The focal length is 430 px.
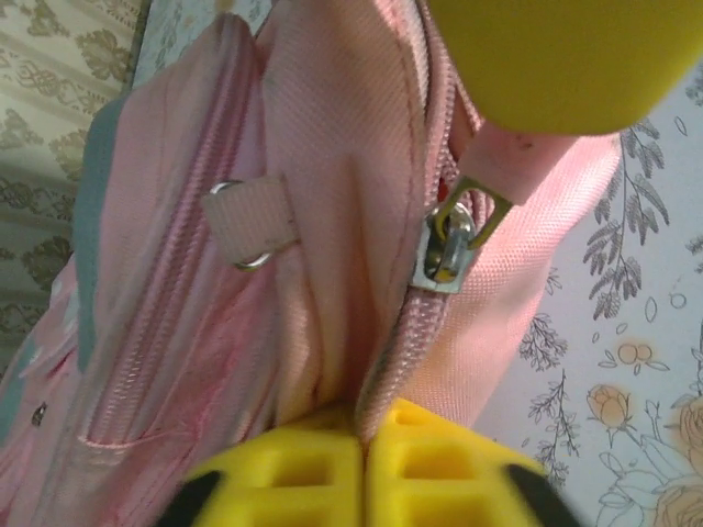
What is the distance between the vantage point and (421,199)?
66mm

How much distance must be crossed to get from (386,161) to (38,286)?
0.592m

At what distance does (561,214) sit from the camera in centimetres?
8.2

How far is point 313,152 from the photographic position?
0.072m

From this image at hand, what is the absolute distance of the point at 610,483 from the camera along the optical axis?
19.4 cm

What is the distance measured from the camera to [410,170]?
0.216 ft

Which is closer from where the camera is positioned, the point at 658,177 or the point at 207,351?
the point at 207,351

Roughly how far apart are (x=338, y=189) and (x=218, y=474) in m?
0.048

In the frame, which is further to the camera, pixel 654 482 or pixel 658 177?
pixel 658 177

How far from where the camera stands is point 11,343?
0.492 meters

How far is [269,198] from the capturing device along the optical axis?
0.250ft

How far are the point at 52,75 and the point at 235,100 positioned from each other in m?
0.586

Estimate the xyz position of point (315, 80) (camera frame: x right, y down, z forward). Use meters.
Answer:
(-0.007, -0.031, 0.071)

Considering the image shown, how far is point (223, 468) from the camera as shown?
0.065m

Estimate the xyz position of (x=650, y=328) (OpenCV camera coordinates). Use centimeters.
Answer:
(13.7, 3.0, 19.6)

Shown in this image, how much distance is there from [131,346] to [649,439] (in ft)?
0.701

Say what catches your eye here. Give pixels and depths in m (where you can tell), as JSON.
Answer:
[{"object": "small metal zip slider", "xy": [449, 247], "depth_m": 0.063}, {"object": "metal ring", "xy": [256, 262]}]

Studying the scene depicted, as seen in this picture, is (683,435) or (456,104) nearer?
(456,104)
